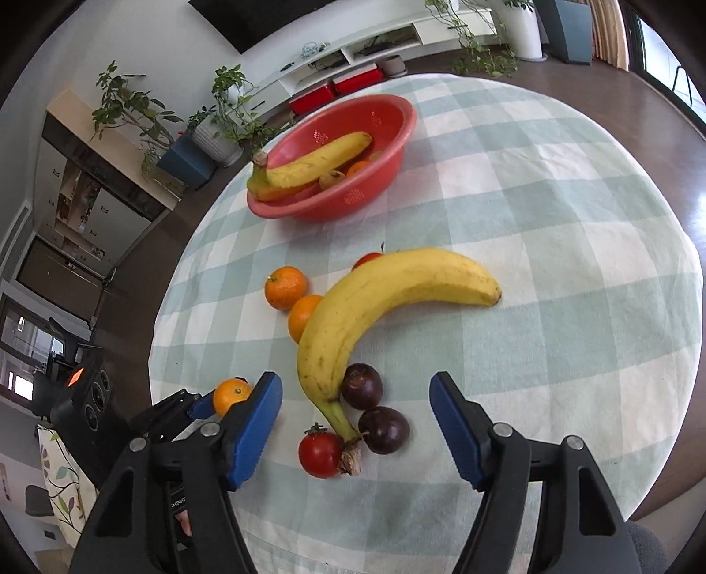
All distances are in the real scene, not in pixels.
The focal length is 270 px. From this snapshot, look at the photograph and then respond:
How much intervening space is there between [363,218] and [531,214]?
0.149 m

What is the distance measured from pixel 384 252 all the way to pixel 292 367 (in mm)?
120

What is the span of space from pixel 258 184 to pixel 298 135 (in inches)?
5.18

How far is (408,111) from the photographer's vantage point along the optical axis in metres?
0.196

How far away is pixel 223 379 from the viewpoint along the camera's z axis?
24.9 centimetres

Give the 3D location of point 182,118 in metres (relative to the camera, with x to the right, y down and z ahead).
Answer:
(-1.560, -1.708, 1.619)

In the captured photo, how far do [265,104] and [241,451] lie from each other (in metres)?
2.202

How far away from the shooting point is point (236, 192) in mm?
421

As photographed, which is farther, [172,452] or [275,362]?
[275,362]

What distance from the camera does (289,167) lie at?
0.249 metres

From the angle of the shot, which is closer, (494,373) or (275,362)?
(494,373)

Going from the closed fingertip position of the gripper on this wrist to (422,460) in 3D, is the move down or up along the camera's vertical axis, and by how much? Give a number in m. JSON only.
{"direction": "down", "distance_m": 0.056}

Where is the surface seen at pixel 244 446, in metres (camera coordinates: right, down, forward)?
(-0.035, 0.044, 0.072)

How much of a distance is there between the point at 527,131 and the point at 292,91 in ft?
6.614

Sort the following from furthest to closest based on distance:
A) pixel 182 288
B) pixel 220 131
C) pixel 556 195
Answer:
pixel 220 131 → pixel 182 288 → pixel 556 195

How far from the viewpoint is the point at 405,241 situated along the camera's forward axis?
209 millimetres

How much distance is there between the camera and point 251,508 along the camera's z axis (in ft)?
0.563

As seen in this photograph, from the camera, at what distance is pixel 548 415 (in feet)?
0.377

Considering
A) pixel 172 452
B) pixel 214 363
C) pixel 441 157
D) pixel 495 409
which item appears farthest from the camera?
pixel 214 363

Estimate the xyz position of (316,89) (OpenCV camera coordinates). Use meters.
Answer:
(-0.282, -1.618, 1.522)

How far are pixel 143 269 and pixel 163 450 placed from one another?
315.0cm

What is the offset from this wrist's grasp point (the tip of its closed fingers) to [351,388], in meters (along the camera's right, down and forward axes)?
(-0.003, 0.012, 0.024)

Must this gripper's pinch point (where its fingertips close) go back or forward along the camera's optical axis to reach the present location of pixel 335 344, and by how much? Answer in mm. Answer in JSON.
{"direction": "forward", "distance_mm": 21}

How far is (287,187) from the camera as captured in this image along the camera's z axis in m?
0.244

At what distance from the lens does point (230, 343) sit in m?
0.264

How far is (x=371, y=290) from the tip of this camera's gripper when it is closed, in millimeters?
50

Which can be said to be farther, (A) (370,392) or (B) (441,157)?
(B) (441,157)
